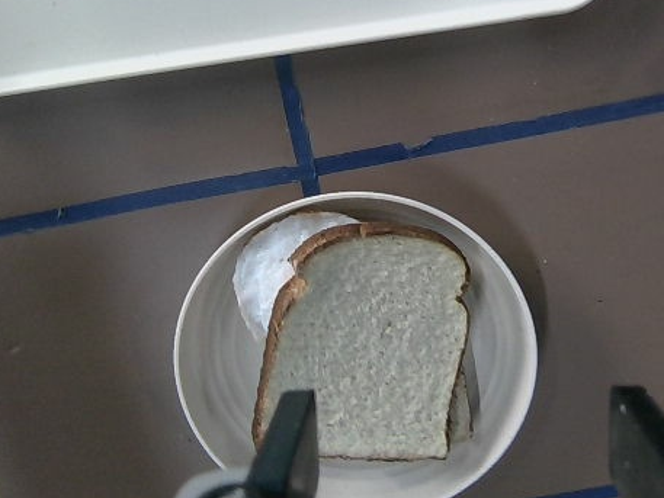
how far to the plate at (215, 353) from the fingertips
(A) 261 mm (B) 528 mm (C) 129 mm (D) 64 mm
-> A
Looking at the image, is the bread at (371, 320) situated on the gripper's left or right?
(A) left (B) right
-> A
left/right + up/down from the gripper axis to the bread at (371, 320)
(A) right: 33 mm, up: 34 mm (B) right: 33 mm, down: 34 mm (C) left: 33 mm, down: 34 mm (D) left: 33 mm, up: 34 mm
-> C
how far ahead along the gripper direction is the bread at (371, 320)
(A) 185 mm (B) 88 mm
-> A
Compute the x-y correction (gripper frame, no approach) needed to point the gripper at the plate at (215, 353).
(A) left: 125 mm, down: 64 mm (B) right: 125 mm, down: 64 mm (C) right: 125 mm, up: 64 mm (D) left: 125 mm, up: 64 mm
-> A
